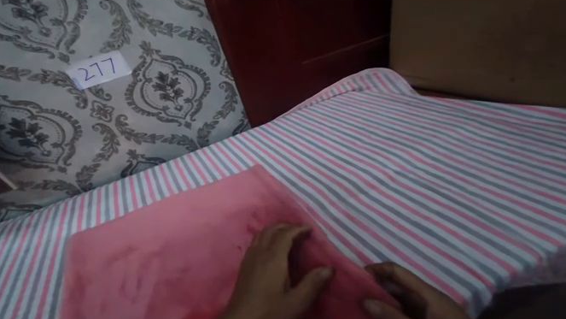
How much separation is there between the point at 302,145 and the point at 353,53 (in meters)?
0.546

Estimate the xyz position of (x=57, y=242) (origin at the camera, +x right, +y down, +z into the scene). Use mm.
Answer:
(-443, 227, 498)

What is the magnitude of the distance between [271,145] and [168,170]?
26.9 cm

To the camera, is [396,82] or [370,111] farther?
[396,82]

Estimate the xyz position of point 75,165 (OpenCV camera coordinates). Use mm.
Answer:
(-513, 33, 600)

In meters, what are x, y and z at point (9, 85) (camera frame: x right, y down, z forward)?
(-0.552, -0.187, 0.413)

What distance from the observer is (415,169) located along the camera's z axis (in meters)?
0.594

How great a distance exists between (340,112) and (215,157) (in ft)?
1.227

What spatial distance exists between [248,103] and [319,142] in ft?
0.803

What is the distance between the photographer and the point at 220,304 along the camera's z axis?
0.341 meters

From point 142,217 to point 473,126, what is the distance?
685 millimetres

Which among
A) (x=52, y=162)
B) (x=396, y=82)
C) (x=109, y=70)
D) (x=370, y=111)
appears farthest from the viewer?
(x=396, y=82)

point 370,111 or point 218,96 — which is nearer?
point 218,96

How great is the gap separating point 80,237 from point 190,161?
0.324 m

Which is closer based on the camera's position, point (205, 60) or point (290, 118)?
point (205, 60)

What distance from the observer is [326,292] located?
0.336 m

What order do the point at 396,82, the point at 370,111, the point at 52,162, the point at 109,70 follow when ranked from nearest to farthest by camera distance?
the point at 109,70, the point at 52,162, the point at 370,111, the point at 396,82

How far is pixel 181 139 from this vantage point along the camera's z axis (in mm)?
721

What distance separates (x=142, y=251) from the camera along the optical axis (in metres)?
0.395

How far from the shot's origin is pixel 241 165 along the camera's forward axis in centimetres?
63.1

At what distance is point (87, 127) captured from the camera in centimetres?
55.7

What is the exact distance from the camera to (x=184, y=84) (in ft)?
2.052

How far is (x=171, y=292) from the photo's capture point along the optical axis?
0.351 metres
